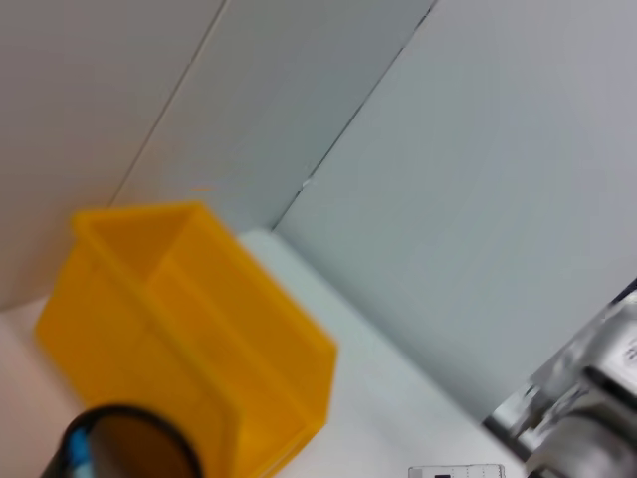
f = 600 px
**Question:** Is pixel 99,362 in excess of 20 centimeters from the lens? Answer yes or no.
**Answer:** yes

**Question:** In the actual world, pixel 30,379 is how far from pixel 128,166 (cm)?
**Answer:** 17.6 centimeters

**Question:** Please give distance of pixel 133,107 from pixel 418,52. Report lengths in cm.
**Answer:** 45.7 centimeters

